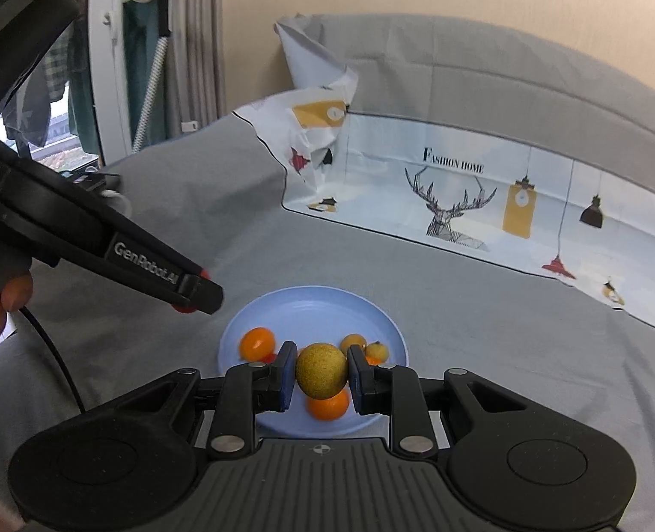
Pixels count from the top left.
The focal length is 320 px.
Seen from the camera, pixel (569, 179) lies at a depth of 47.7 centimeters.
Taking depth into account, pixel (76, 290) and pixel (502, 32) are 80.2 centimeters apart.
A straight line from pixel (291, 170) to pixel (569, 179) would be 54.5 centimeters long.
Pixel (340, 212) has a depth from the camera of 60.9 centimeters.
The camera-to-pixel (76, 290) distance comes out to 25.7 centimeters.
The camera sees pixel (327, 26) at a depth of 57.7 centimeters.
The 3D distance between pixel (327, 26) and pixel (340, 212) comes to 44.1 centimeters.
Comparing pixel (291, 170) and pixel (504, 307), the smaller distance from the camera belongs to pixel (504, 307).
